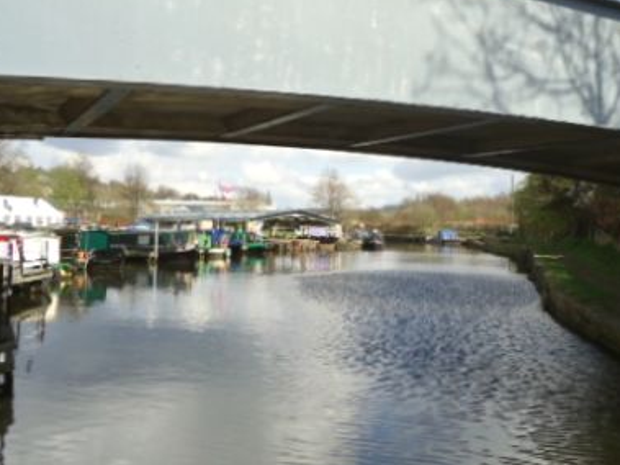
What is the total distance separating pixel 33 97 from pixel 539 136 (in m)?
7.35

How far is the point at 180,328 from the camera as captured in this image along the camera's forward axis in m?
19.6

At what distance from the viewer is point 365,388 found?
41.3ft

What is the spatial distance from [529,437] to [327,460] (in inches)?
112

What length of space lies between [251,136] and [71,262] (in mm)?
28111

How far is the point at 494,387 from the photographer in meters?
12.7

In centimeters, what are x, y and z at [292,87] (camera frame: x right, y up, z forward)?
(-19, 154, 787)

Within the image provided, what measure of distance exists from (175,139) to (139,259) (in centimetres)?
3655

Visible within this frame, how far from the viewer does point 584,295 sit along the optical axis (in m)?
20.5

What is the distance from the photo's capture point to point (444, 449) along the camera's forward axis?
9.22 meters

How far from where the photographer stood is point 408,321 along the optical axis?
69.2ft

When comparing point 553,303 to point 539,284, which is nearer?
point 553,303

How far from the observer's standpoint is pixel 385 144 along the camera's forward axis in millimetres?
13592

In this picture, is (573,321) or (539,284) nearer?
(573,321)

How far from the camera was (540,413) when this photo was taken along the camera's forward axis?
433 inches

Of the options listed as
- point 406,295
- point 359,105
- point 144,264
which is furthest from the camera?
point 144,264

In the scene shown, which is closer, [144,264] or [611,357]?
[611,357]

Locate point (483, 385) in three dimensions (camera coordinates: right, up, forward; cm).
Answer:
(300, -265, 1284)

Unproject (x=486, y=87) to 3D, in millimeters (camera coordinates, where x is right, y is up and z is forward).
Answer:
(2120, 1739, 8738)

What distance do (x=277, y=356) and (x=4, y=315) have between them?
17.1 ft

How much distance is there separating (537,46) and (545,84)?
0.48m

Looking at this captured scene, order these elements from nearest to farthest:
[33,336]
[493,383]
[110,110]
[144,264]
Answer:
[110,110]
[493,383]
[33,336]
[144,264]

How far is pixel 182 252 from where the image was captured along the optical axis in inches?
2003
